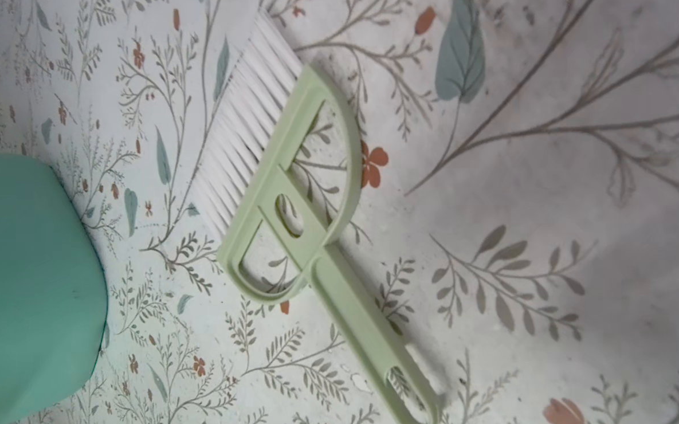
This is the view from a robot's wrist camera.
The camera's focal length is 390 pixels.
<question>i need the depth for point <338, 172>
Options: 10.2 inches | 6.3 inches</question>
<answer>6.3 inches</answer>
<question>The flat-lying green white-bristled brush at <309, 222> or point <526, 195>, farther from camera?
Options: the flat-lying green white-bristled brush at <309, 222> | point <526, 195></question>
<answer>the flat-lying green white-bristled brush at <309, 222></answer>
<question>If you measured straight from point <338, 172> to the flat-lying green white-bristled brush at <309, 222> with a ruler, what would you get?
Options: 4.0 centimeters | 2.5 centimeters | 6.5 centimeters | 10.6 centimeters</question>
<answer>2.5 centimeters</answer>
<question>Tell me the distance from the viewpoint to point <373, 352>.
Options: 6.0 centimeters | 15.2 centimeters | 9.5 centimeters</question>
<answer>15.2 centimeters</answer>
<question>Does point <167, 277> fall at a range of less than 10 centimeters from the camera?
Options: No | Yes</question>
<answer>No</answer>
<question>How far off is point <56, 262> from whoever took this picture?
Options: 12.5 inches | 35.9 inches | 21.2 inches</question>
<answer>12.5 inches</answer>
